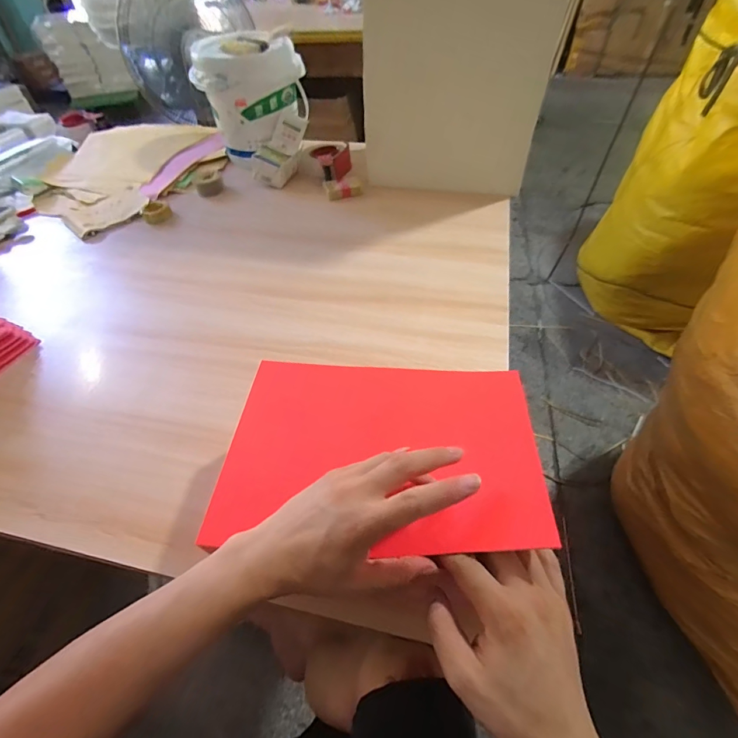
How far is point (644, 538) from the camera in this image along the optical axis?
106.9 cm

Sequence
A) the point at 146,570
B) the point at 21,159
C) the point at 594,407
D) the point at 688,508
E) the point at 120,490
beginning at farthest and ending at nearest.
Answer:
1. the point at 594,407
2. the point at 21,159
3. the point at 688,508
4. the point at 120,490
5. the point at 146,570

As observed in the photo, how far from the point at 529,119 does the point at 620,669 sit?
1340 millimetres

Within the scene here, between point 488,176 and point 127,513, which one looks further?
point 488,176

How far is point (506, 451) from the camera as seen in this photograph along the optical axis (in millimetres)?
365

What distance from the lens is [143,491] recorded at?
50.5 centimetres

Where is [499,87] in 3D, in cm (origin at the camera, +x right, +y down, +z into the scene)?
(26.9, -58.0, 81.6)

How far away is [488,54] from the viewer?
786 millimetres

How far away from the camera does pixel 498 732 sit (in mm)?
240

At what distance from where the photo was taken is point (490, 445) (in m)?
0.38

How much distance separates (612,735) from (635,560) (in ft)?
1.35

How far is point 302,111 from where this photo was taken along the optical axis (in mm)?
1120

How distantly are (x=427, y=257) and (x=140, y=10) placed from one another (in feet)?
4.12

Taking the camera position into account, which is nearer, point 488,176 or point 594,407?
point 488,176

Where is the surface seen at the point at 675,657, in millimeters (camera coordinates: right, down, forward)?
(758, 713, 977)

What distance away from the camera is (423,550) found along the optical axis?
1.011 feet

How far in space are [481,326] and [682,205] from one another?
1.16 metres

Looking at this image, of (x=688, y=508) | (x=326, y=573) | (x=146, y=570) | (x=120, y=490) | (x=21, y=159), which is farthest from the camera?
(x=21, y=159)

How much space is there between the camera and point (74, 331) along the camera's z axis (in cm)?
71.1

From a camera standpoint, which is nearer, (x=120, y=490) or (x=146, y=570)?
(x=146, y=570)

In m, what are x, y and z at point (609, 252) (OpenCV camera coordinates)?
(0.972, -0.471, 1.600)

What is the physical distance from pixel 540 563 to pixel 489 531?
0.141ft

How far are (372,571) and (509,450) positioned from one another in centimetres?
16.4
